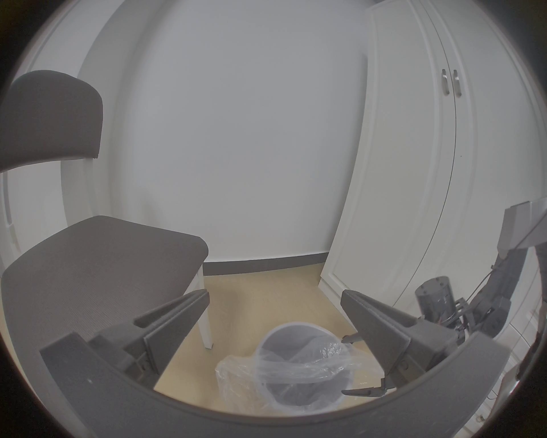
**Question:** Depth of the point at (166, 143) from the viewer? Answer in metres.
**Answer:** It's roughly 0.465m from the lens.

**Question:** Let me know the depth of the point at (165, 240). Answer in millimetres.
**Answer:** Its depth is about 242mm.

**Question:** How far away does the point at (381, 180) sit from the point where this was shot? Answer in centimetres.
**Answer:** Estimated at 48.2cm.

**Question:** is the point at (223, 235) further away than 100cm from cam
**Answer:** nope

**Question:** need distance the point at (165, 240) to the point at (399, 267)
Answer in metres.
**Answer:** Just about 0.681m.

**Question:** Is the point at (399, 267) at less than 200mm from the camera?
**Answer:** nope

